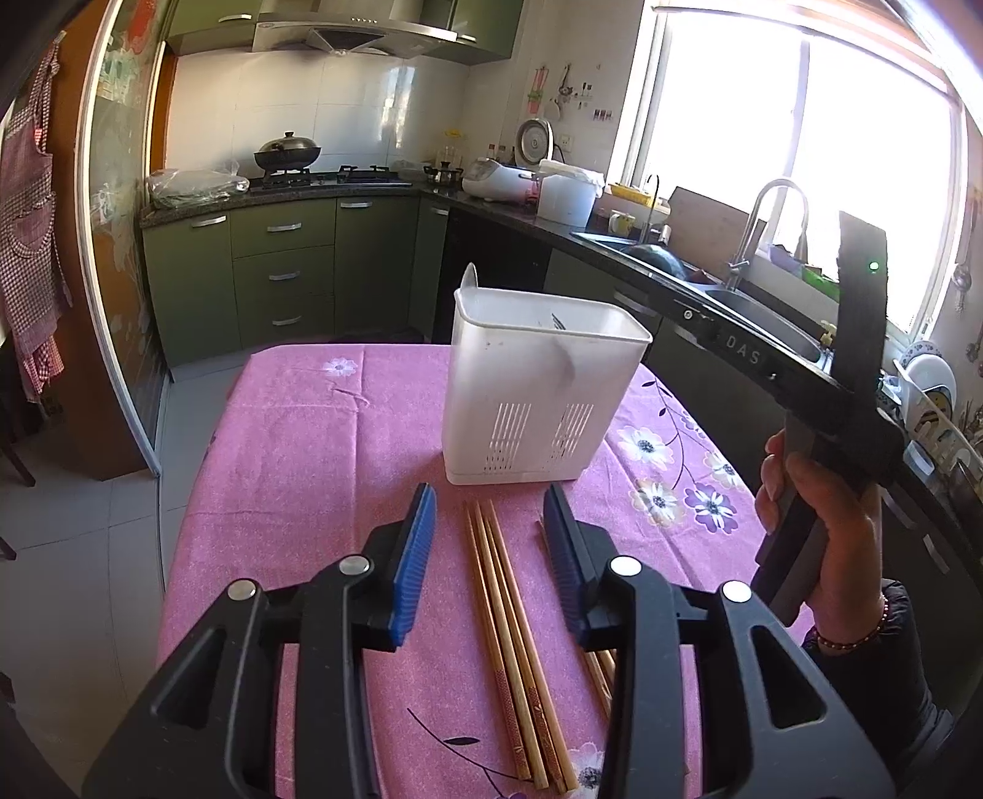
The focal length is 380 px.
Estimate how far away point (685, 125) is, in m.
1.09
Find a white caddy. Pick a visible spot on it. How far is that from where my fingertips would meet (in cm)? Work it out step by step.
Where the fingertips would meet: at (487, 501), depth ≈ 13.1 cm
White caddy: at (541, 394), depth ≈ 26.8 cm
Forward = object depth − fingertip depth = 26.8 − 13.1 = 13.7 cm
Right of the fingertips ≈ 3.8 cm
Down from the fingertips ≈ -4.1 cm
Straight-line distance = √(forward² + right² + down²) = √(13.7² + 3.8² + (-4.1)²) = 14.8 cm
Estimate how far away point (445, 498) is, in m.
0.31
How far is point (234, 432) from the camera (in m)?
0.31
